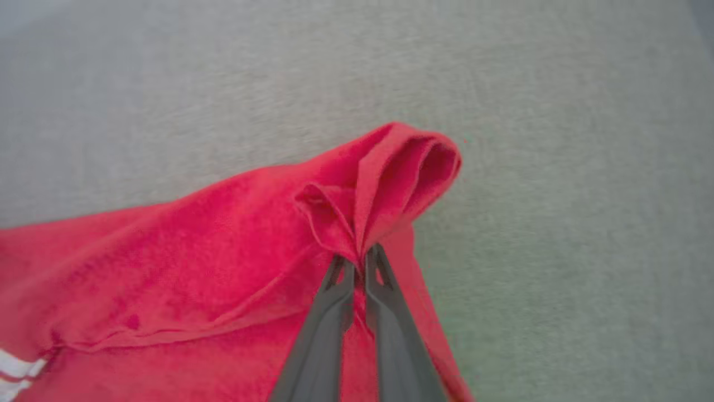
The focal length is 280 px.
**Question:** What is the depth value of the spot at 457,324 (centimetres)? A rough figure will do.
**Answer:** I'd say 15 cm.

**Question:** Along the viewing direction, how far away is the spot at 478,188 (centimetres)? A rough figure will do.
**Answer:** I'd estimate 15 cm.

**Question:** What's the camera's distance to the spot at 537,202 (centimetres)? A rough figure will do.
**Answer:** It's about 15 cm away.

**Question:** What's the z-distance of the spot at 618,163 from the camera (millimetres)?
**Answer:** Maybe 152 mm.

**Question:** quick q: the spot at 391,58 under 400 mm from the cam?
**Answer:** Yes

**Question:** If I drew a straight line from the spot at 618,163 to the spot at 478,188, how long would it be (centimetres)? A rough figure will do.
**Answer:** My estimate is 8 cm.

